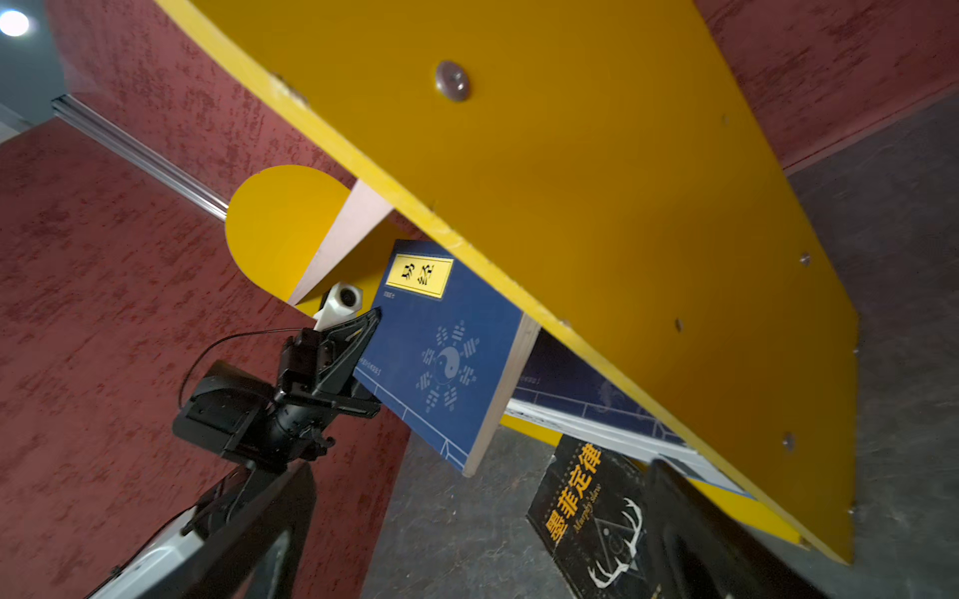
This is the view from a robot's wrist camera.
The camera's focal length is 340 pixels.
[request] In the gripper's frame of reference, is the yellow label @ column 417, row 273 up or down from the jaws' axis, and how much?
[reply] It's 2.9cm down.
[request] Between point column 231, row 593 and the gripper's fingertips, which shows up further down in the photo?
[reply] Point column 231, row 593 is further down in the photo.
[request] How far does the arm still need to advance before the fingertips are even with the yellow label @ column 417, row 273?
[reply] 20.2cm from the fingertips.
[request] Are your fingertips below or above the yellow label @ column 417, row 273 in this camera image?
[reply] The fingertips appear below the yellow label @ column 417, row 273 in the camera image.
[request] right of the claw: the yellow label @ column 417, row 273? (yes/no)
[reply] No.
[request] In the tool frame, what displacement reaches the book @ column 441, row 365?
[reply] Shift 1.9cm to the left, 5.4cm down and 11.8cm forward.
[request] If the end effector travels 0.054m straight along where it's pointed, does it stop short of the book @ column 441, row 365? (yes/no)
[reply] Yes.
